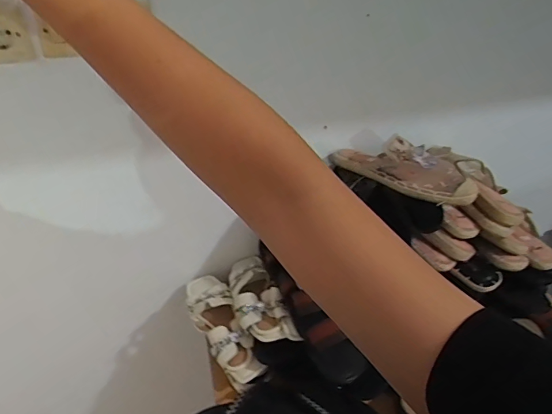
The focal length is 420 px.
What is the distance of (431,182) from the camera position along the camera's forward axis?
29.04 inches

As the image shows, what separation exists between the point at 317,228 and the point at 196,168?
92 millimetres

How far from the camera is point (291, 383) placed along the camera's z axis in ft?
2.447

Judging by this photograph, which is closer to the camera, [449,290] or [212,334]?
[449,290]

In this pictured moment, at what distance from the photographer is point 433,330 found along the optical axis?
0.241 meters

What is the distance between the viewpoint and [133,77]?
9.89 inches

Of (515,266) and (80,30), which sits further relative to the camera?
(515,266)

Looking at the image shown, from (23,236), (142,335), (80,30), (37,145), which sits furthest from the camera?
(142,335)

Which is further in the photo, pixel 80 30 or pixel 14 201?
pixel 14 201

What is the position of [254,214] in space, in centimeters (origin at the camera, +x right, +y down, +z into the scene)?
(-1.4, 0.5, 28.1)

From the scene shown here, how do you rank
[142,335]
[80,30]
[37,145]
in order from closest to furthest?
[80,30], [37,145], [142,335]

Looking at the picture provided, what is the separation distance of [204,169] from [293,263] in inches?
3.44

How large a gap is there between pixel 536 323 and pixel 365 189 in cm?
44.0

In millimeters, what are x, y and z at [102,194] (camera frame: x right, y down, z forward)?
(-328, -24, 784)

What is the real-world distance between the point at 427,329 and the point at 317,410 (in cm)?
55.0

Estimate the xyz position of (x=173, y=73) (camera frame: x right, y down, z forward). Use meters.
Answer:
(-0.062, -0.080, 0.250)

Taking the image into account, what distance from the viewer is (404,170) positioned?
29.44 inches

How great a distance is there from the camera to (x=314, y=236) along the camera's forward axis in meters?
0.263

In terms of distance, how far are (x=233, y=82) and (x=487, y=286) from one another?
677mm

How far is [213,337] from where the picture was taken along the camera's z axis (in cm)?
80.6

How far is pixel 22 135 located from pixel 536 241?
3.221 ft

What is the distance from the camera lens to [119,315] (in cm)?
94.1

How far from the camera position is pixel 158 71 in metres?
0.248
